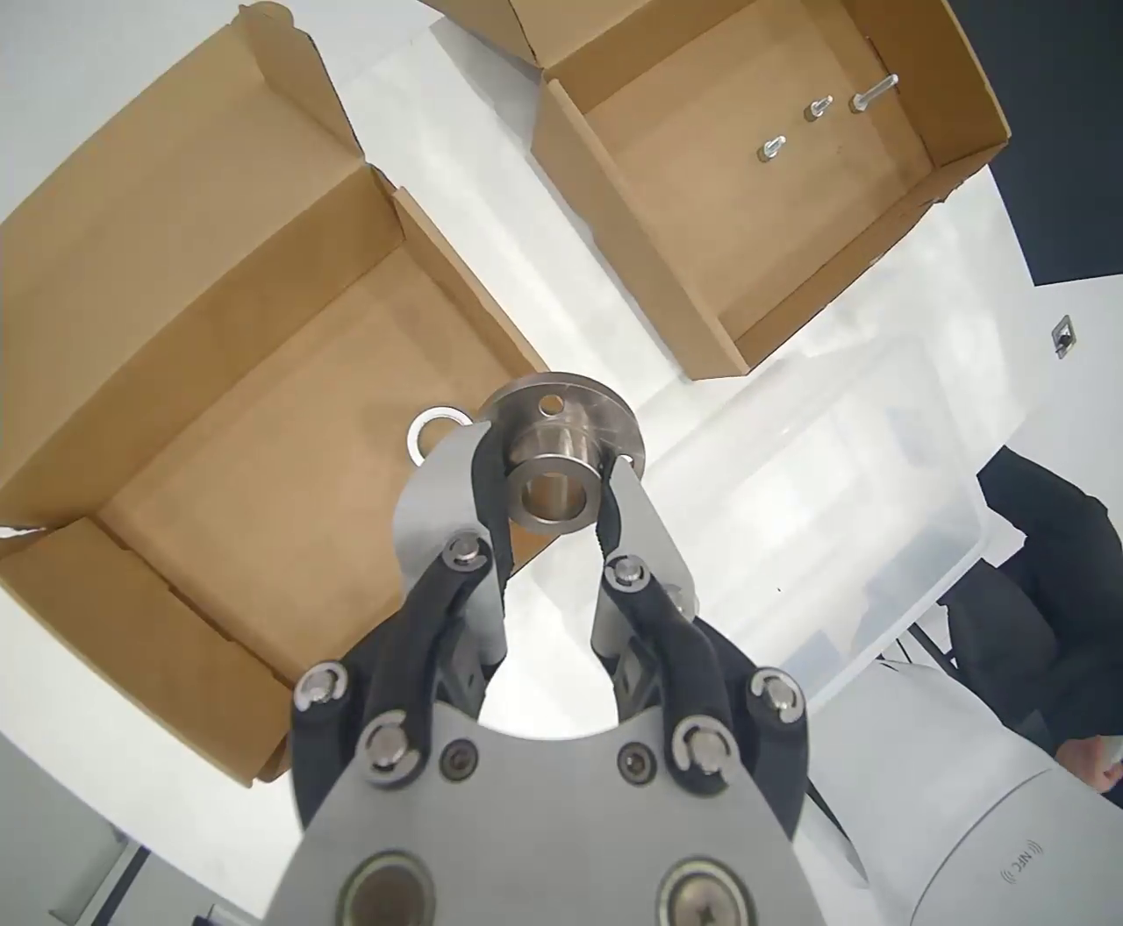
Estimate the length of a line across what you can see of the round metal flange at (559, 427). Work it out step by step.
Real span ≈ 4.9 cm
Endpoints: (542, 374), (591, 523)
Span in pixels = √((591 - 542)² + (523 - 374)²) = 157 px
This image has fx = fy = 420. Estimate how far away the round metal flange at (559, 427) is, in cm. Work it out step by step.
Depth = focal length · real span / span in pixels = 420 · 4.9 / 157 = 13.1 cm
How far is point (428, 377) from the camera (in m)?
0.301
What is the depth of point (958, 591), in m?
0.844
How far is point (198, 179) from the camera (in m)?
0.249
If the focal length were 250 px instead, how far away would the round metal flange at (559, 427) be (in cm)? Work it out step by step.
Depth = focal length · real span / span in pixels = 250 · 4.9 / 157 = 7.8 cm
